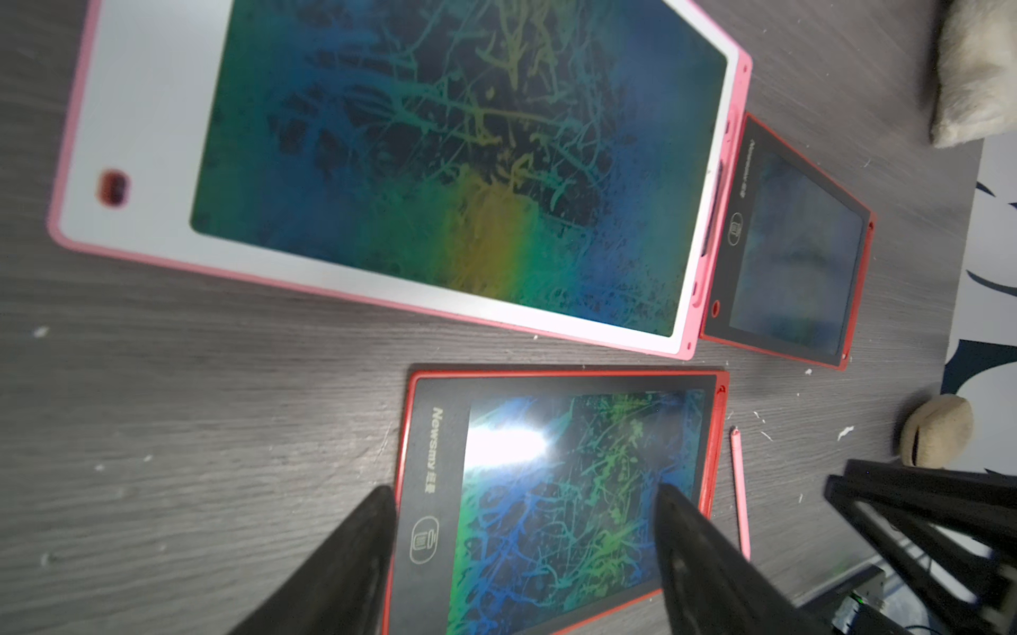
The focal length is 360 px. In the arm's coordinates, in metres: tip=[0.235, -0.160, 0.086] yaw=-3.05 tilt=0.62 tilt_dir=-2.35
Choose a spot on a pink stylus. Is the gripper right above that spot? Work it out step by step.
Pink stylus: pixel (736, 435)
Where the gripper would land: (437, 419)
Gap right in the image: about 0.227 m
Gap up in the image: about -0.055 m
Image right, in the arm's axes = (cos(yaw), sin(yaw)) = (cos(-3.05), sin(-3.05)) = (-0.996, -0.091)
Image up, in the arm's axes = (-sin(yaw), cos(yaw)) = (0.091, -0.996)
Move = gap right * image right + gap up * image up = 0.227 * (-0.996, -0.091) + (-0.055) * (0.091, -0.996) = (-0.231, 0.034) m
New position = tip + move = (0.235, -0.160) + (-0.231, 0.034) = (0.004, -0.126) m
Distance to move = sqrt((-0.231)^2 + 0.034^2) = 0.233 m
Lined up (within 0.02 m)? 0.233 >= 0.02, so no
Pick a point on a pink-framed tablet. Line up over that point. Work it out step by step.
Pink-framed tablet: pixel (471, 162)
Where the gripper would land: (437, 419)
Gap right in the image: about 0.017 m
Gap up in the image: about 0.104 m
Image right, in the arm's axes = (cos(yaw), sin(yaw)) = (cos(-3.05), sin(-3.05)) = (-0.996, -0.091)
Image up, in the arm's axes = (-sin(yaw), cos(yaw)) = (0.091, -0.996)
Move = gap right * image right + gap up * image up = 0.017 * (-0.996, -0.091) + 0.104 * (0.091, -0.996) = (-0.007, -0.105) m
New position = tip + move = (0.235, -0.160) + (-0.007, -0.105) = (0.228, -0.265) m
Distance to move = sqrt((-0.007)^2 + (-0.105)^2) = 0.105 m
Lined up before the move (within 0.02 m)? 0.105 >= 0.02, so no
